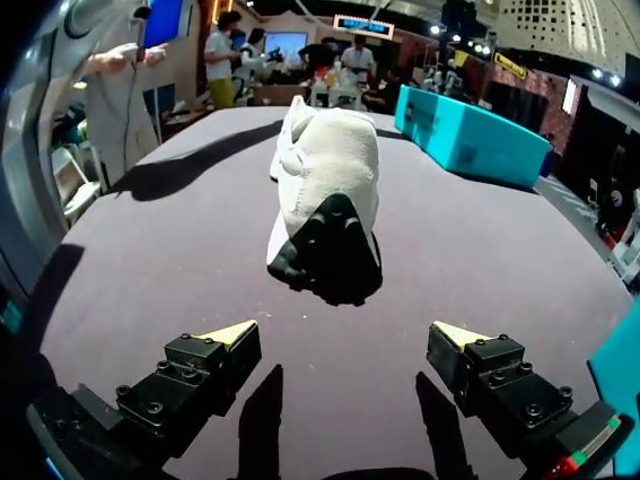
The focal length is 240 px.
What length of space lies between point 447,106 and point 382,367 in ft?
1.560

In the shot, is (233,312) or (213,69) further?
(213,69)

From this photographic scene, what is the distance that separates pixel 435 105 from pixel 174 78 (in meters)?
4.109

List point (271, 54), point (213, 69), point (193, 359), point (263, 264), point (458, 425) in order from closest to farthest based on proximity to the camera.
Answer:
point (193, 359)
point (458, 425)
point (263, 264)
point (213, 69)
point (271, 54)

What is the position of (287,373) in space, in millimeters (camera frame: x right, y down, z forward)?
(-22, 81, 128)

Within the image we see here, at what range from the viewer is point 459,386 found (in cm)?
6.5

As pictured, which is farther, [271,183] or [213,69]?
[213,69]

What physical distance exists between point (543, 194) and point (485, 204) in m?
0.349

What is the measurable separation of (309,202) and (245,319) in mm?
91

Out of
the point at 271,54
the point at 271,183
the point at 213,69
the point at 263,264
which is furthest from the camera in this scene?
the point at 271,54

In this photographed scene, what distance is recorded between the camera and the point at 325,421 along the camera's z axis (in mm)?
105

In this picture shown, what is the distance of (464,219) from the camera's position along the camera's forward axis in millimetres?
274

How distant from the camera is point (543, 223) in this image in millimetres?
296

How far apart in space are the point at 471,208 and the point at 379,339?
0.871 ft

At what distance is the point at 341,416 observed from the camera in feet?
0.353

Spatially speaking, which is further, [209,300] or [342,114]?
[209,300]

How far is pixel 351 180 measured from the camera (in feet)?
0.428

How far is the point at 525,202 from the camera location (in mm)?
352

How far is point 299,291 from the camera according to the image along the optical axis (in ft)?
0.582

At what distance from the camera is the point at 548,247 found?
0.239m

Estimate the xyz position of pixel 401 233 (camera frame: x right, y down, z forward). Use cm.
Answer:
(8.6, -0.7, 24.2)

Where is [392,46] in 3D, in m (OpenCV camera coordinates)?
(1.502, -4.433, 3.924)

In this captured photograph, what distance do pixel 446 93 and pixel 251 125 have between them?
4207 mm
